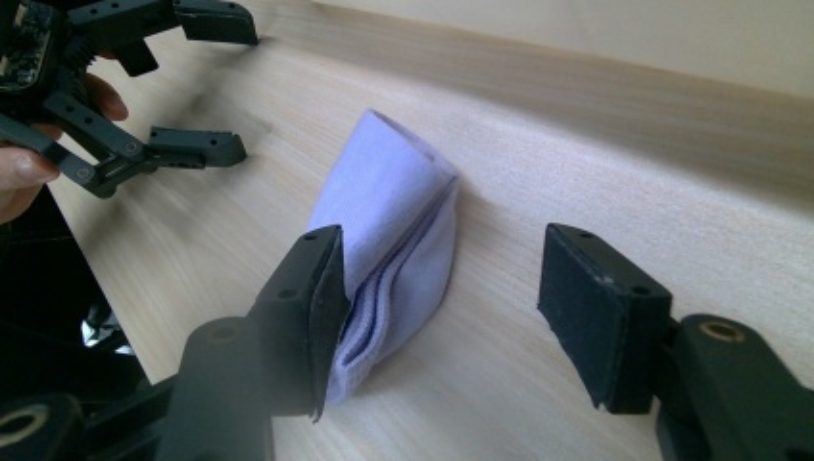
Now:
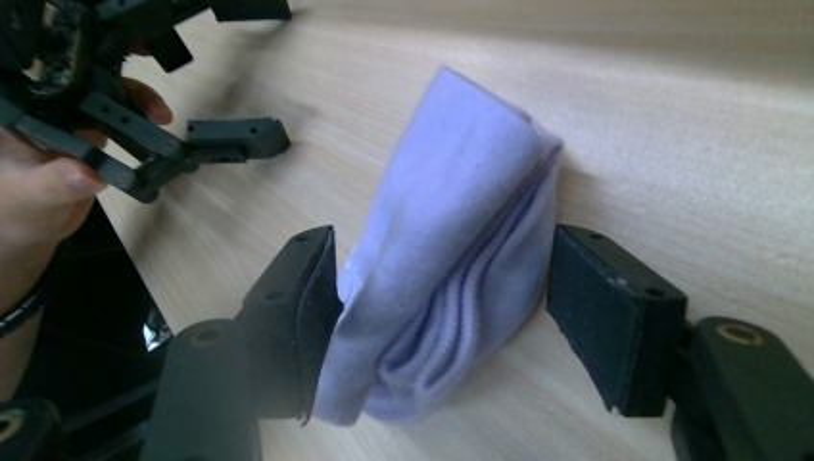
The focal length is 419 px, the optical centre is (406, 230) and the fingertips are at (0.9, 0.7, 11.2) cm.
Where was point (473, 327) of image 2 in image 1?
[384, 317]
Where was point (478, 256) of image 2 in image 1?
[391, 262]
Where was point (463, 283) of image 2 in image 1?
[378, 283]
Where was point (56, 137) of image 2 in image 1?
[13, 128]
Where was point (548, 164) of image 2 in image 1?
[447, 190]
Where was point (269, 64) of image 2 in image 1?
[235, 81]
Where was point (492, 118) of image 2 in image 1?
[404, 155]
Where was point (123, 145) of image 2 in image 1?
[81, 142]
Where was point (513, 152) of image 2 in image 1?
[419, 183]
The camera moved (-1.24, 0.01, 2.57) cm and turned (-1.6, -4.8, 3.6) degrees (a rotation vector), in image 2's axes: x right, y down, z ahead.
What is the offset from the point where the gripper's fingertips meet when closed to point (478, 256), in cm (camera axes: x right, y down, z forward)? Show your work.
Match in image 1: (391, 262)
Lens distortion: small
With the camera's turn undone = (391, 262) rotated by (1.6, 4.8, -3.6) degrees = (428, 250)
Disparity in x = 428 - 478 = -50 px
Pixels from centre = 428 - 406 = 22 px
Depth = (focal length * move right - pixels from centre * move ahead) / disparity = (419 * (-1.24) - 22 * 2.57) / (-50) = (-519.56 - 56.54) / (-50) = -576.1 / (-50) = 11.5 cm
Right of the camera = (x - centre x) * depth / focal length = (478 - 406) * 11.5 / 419 = 2.0 cm
Down from the camera = (y - centre y) * depth / focal length = (256 - 230) * 11.5 / 419 = 0.7 cm
From the fingertips = (right, down, depth) - fingertips = (2.0, 0.7, 11.5) - (0.9, 0.7, 11.2) = (1.1, 0.0, 0.3) cm
Would closing now pinch that exact spot? yes
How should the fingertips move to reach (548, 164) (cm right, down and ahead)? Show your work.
Match in image 1: (447, 190)
Lens distortion: small
With the camera's turn undone = (447, 190) rotated by (1.6, 4.8, -3.6) degrees = (480, 174)
Disparity in x = 480 - 548 = -68 px
Pixels from centre = 480 - 406 = 74 px
Depth = (focal length * move right - pixels from centre * move ahead) / disparity = (419 * (-1.24) - 74 * 2.57) / (-68) = (-519.56 - 190.18) / (-68) = -709.74 / (-68) = 10.4 cm
Right of the camera = (x - centre x) * depth / focal length = (548 - 406) * 10.4 / 419 = 3.5 cm
Down from the camera = (y - centre y) * depth / focal length = (164 - 230) * 10.4 / 419 = -1.6 cm
From the fingertips = (right, down, depth) - fingertips = (3.5, -1.6, 10.4) - (0.9, 0.7, 11.2) = (2.6, -2.3, -0.8) cm
Would closing now pinch that exact spot? no
